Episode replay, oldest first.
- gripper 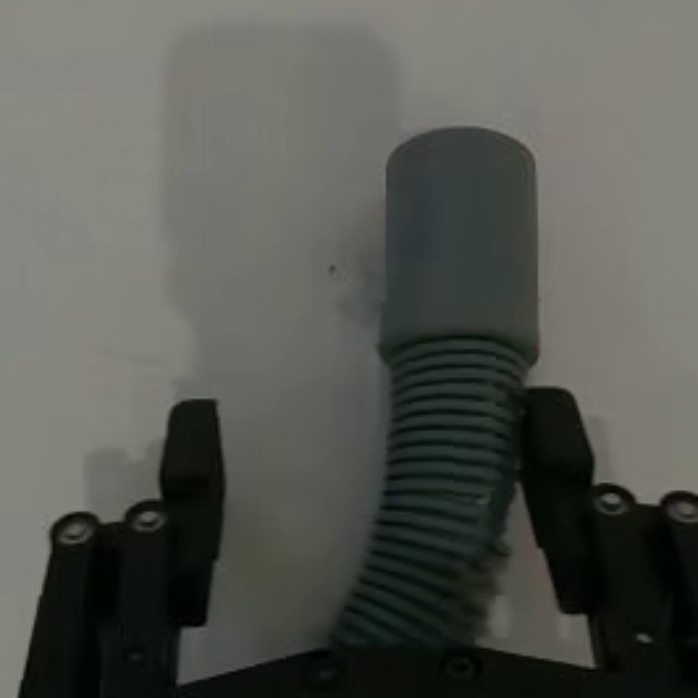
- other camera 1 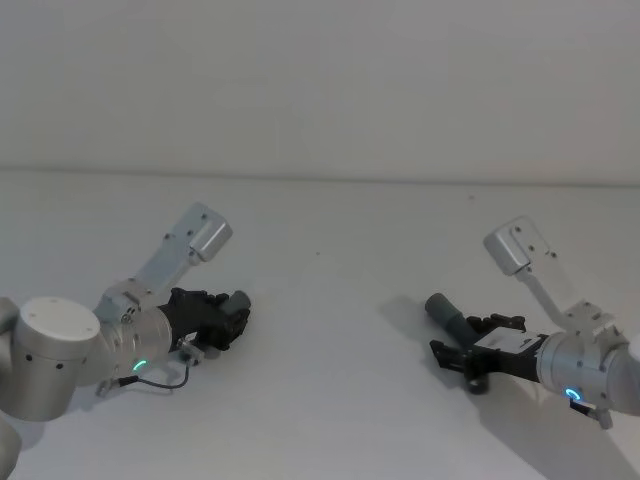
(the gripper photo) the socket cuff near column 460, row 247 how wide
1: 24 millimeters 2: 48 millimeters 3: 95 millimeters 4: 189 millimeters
1

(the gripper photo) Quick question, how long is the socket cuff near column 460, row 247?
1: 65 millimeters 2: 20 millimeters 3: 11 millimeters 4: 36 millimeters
4

